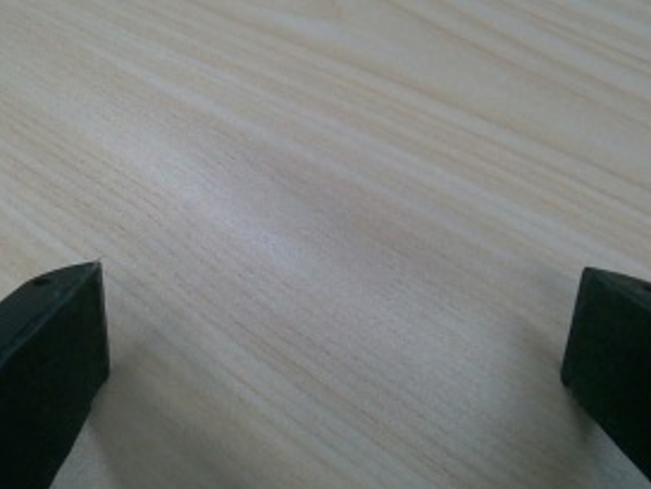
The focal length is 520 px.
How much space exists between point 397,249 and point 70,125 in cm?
8.5

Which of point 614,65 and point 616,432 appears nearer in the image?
point 616,432

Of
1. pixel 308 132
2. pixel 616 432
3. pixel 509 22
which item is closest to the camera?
pixel 616 432

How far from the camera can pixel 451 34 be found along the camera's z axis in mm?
149

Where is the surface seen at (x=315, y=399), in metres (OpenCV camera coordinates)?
(-0.002, 0.029, 0.098)

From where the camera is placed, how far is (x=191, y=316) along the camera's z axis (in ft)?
0.340

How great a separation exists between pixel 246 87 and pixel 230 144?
19 millimetres

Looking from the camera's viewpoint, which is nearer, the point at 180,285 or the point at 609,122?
the point at 180,285

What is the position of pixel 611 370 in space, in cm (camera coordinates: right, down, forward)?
(4.2, 1.9, 8.1)

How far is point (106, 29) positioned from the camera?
14.1 cm

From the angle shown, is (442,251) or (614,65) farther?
(614,65)

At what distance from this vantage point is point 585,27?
154 millimetres

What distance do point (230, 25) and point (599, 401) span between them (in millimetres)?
127

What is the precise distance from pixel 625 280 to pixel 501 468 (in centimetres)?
4.0

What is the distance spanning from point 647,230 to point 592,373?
0.174 feet

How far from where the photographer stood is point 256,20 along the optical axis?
0.146 metres

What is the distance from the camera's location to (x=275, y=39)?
0.143 metres

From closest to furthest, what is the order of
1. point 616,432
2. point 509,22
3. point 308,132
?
point 616,432 < point 308,132 < point 509,22

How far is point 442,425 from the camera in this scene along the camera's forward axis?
0.097 m

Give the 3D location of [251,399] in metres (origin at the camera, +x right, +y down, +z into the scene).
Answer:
(-0.014, 0.029, 0.097)

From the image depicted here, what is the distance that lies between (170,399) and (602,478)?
7.9 centimetres

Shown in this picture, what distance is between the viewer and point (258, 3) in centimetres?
15.0

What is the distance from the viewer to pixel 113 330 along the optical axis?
0.101 meters
